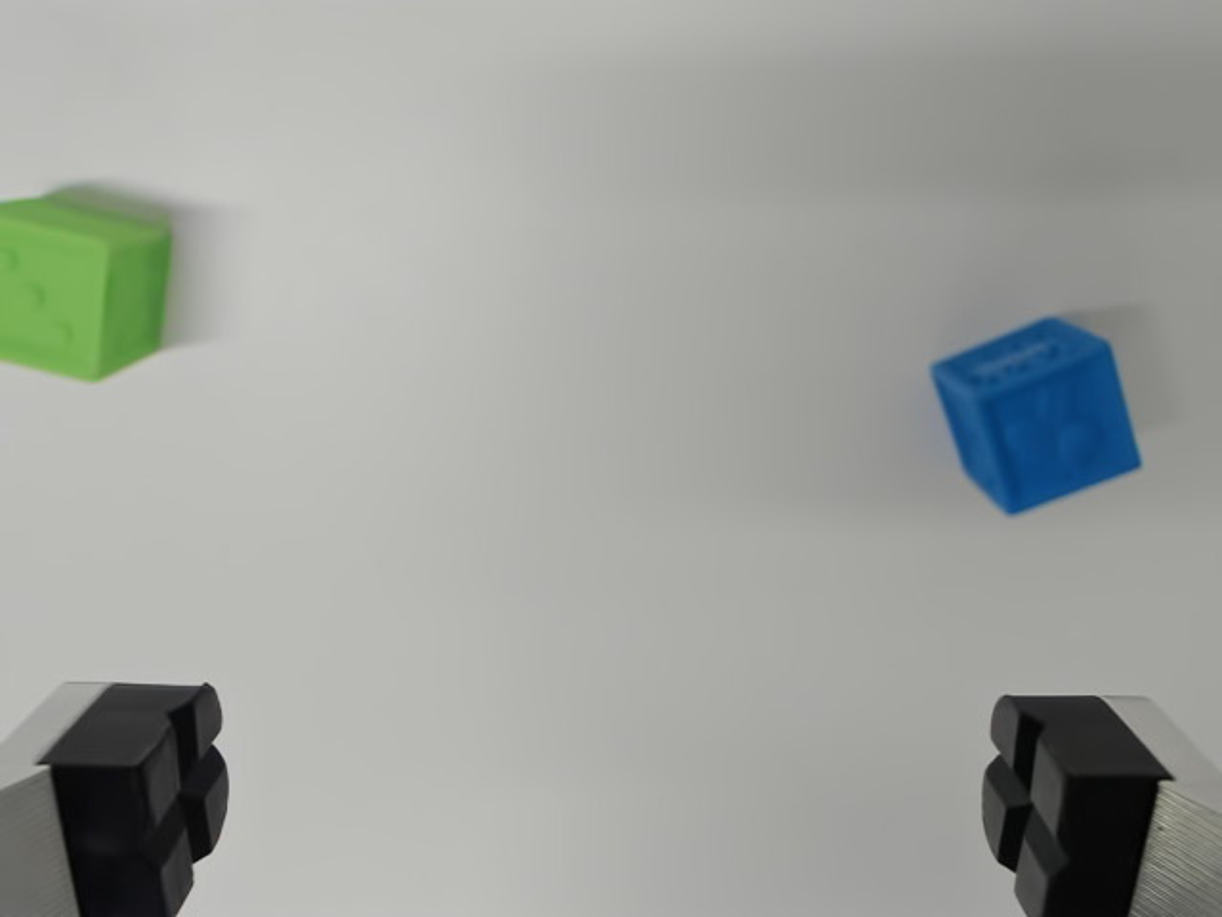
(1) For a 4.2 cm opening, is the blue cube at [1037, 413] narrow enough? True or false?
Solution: false
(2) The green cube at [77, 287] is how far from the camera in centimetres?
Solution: around 35.6 cm
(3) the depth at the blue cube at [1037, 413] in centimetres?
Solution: around 37.9 cm
